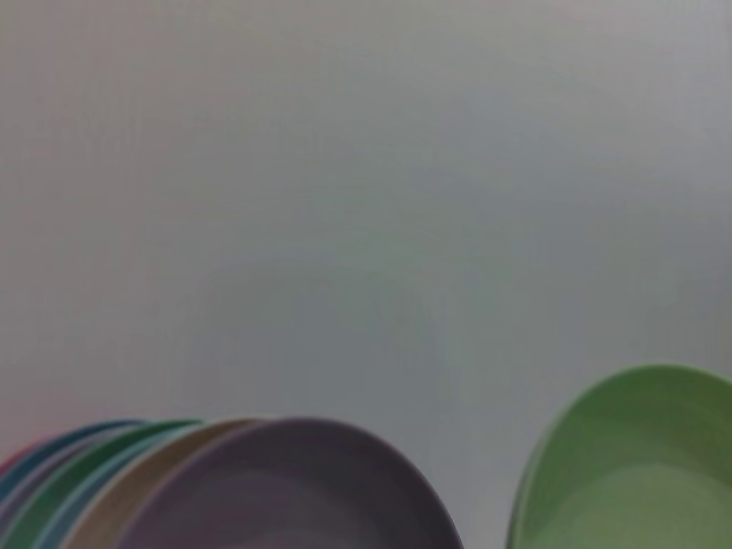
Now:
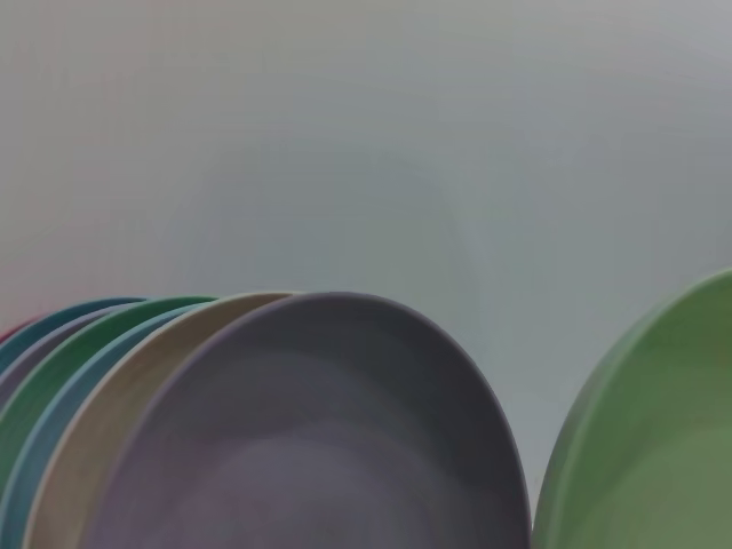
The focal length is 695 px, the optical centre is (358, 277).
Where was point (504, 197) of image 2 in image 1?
[468, 307]
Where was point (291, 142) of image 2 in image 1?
[271, 268]
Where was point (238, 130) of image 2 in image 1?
[223, 261]
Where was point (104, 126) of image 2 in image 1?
[104, 263]
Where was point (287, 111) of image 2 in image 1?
[267, 241]
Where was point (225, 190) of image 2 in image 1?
[212, 314]
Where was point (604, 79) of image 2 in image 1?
[553, 199]
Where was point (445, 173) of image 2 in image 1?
[412, 288]
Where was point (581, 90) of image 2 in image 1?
[532, 210]
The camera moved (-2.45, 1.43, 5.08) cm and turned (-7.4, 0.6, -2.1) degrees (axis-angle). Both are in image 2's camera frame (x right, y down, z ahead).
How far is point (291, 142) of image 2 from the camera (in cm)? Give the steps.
In image 1: (271, 268)
Lens distortion: small
Without the rotation = (271, 268) rotated by (7.4, -0.6, 2.1) degrees = (265, 174)
Disparity in y = 174 - 142 = 32 px
Pixels from centre = 174 - 277 = -103 px
Depth = (focal length * move down - pixels from centre * move ahead) / disparity = (695 * 1.43 - (-103) * 5.08) / 32 = (993.85 - (-523.24)) / 32 = 1517.09 / 32 = 47.4 cm
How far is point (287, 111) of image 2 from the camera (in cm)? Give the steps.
In image 1: (267, 241)
Lens distortion: small
Without the rotation = (267, 241) rotated by (7.4, -0.6, 2.1) degrees = (261, 146)
Disparity in y = 146 - 111 = 35 px
Pixels from centre = 146 - 277 = -131 px
Depth = (focal length * move down - pixels from centre * move ahead) / disparity = (695 * 1.43 - (-131) * 5.08) / 35 = (993.85 - (-665.48)) / 35 = 1659.33 / 35 = 47.4 cm
